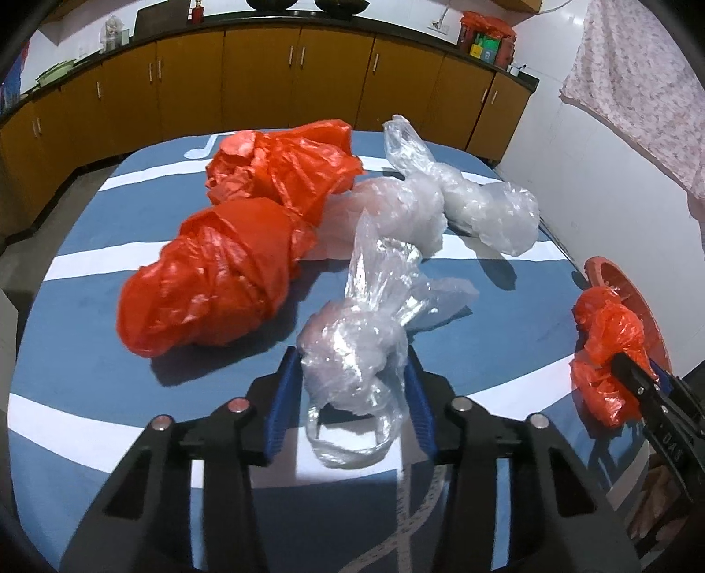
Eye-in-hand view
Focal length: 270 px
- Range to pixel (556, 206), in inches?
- 50.6 inches
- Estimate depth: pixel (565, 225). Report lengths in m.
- 1.237 meters
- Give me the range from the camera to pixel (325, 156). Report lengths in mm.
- 136 millimeters
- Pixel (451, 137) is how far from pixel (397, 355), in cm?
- 184.5 centimeters
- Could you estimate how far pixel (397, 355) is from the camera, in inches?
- 4.2 inches
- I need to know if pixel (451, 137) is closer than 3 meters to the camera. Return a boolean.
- true
